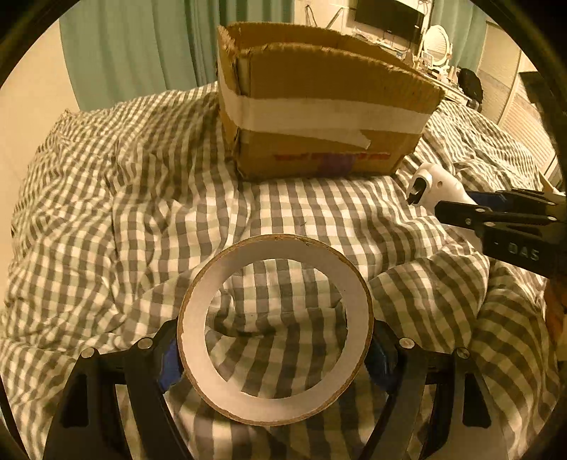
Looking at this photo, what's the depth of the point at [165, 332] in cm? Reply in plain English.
Close to 8.0cm.
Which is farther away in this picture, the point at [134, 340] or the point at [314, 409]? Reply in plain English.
The point at [134, 340], it's more distant.
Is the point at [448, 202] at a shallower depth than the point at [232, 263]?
No.
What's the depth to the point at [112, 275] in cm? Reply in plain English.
Looks like 15.8cm.
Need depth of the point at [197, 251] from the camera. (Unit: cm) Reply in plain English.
It's 16.5cm away.
